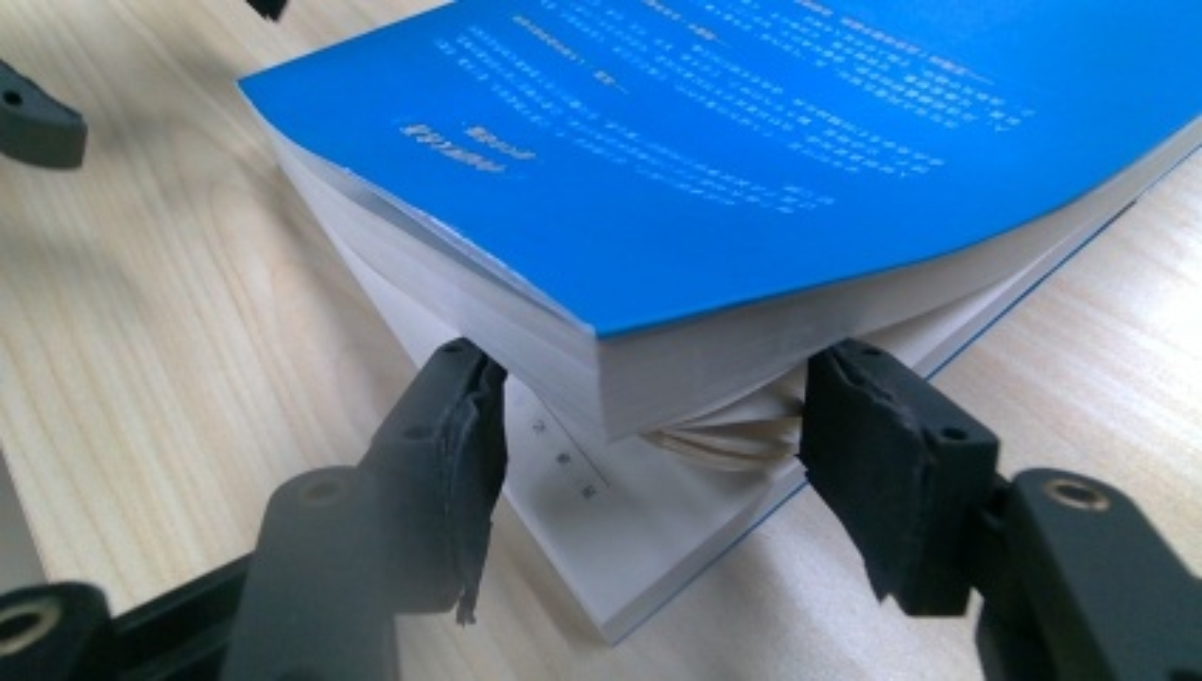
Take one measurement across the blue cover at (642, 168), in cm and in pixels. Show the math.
True span ≈ 13.6 cm
Edge pixels: (347, 168), (1121, 168)
Span in the image = 1121 - 347 = 774 px
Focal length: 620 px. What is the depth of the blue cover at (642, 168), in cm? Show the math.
Depth = focal length * true span / span in the image = 620 * 13.6 / 774 = 10.9 cm
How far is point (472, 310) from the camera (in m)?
0.09
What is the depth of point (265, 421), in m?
0.14
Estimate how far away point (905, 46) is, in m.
0.16
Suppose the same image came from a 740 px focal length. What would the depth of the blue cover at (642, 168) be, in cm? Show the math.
Depth = focal length * true span / span in the image = 740 * 13.6 / 774 = 13.0 cm
